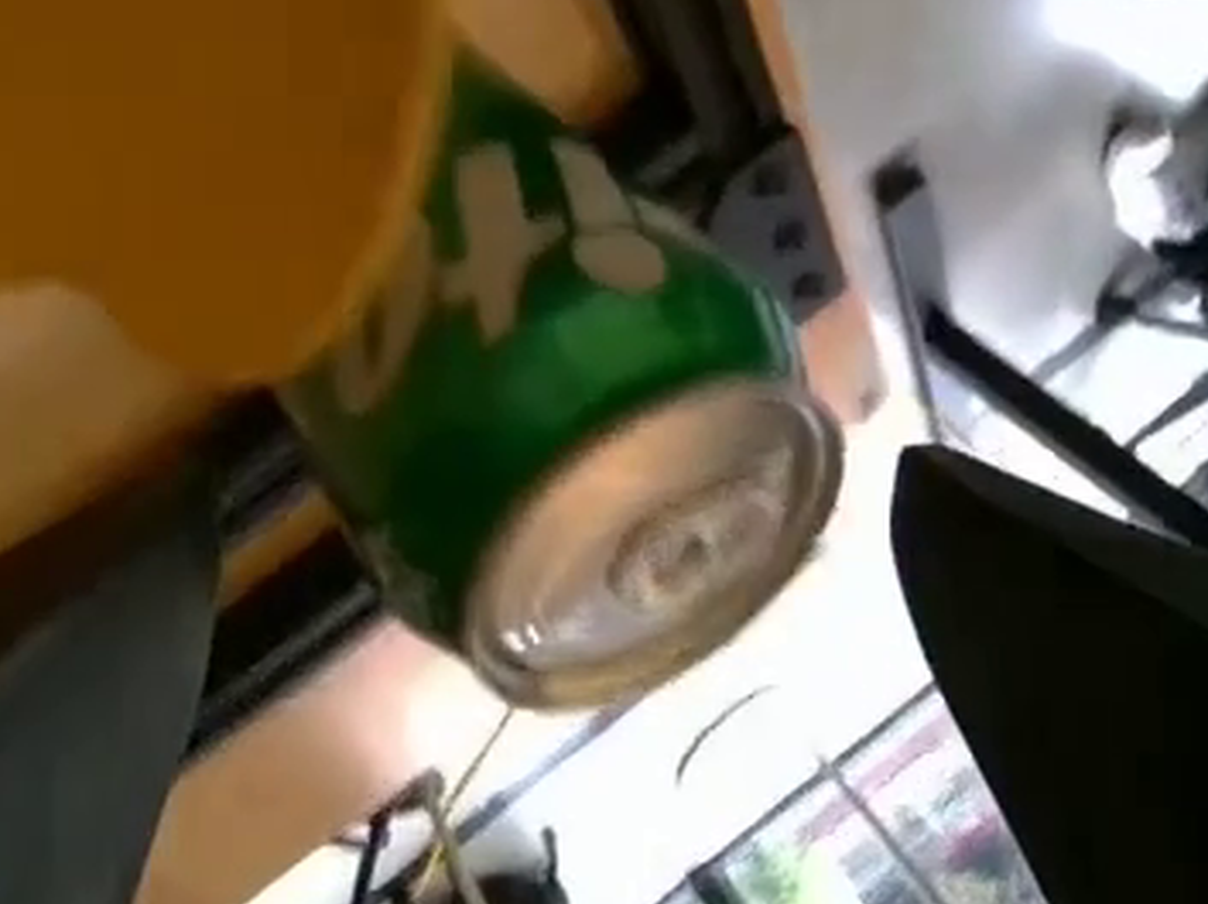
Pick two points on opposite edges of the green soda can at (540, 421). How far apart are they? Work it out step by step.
True size: about 5.9 cm
Opposite edges: (391, 606), (693, 234)
Size in pixels = sqrt((693 - 391)^2 + (606 - 234)^2) = 479 px
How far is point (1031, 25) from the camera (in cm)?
164.9
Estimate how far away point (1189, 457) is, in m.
2.287
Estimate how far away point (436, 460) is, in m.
0.129
